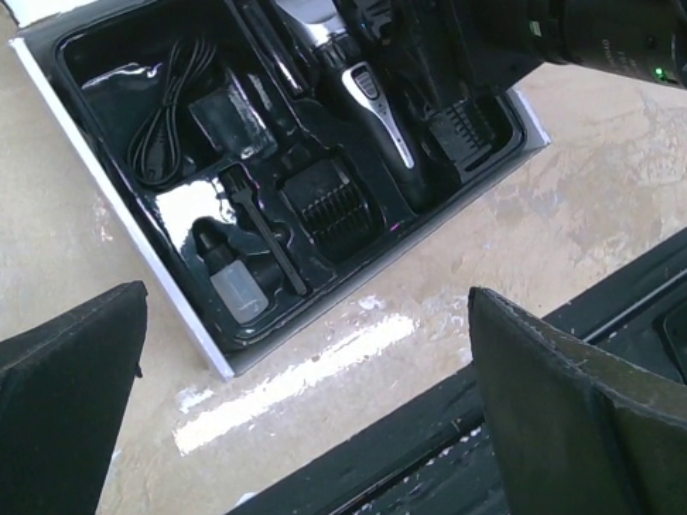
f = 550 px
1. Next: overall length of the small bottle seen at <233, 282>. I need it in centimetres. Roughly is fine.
Estimated 6 centimetres.
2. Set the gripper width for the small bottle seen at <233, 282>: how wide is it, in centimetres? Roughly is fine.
I'd put it at 2 centimetres.
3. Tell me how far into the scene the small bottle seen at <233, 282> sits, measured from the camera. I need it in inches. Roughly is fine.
It's about 12 inches away.
